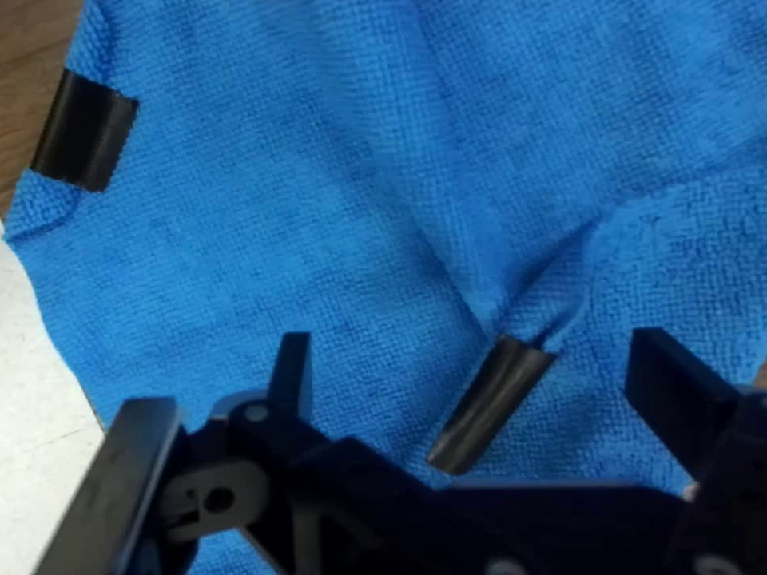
Q: Looking at the picture, what's the actual width of the black tape strip at x=490, y=406, in centimetres? Use a full sentence.
A: The true width of the black tape strip at x=490, y=406 is 1.5 centimeters.
Q: Where along the depth axis is the black tape strip at x=490, y=406, counting from the camera, in centimetres? Use a full sentence.
A: From the lens, the black tape strip at x=490, y=406 is about 18.0 centimeters away.
Q: What's the real length of the black tape strip at x=490, y=406, longest dimension, in centimetres? Use a full sentence.
A: The actual length of the black tape strip at x=490, y=406 is close to 5.1 centimeters.
